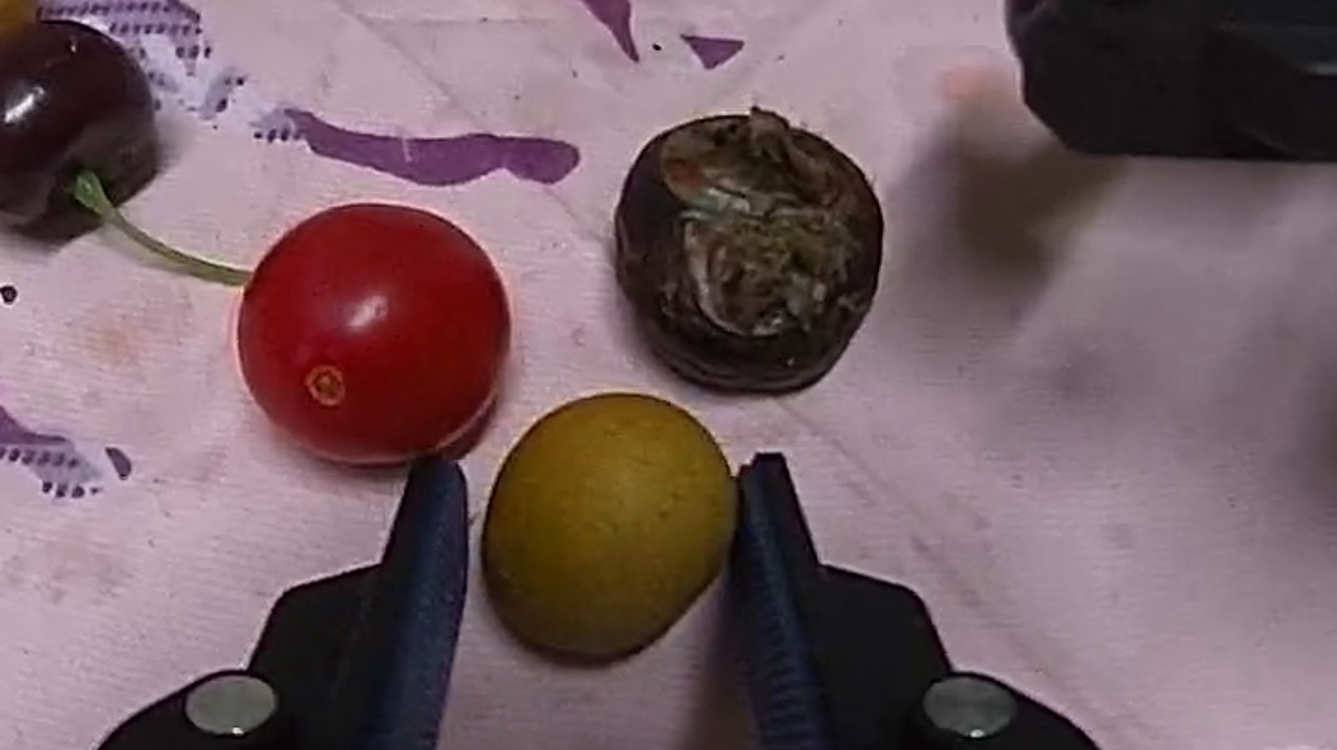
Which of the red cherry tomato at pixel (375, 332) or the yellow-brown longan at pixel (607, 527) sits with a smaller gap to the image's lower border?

the yellow-brown longan

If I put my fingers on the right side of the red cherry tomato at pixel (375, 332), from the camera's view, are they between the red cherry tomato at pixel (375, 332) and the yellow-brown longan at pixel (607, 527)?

yes

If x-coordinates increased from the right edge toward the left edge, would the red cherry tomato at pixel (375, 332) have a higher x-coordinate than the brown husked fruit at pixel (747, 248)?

yes

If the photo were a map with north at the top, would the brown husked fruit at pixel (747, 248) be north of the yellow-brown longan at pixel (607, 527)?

yes

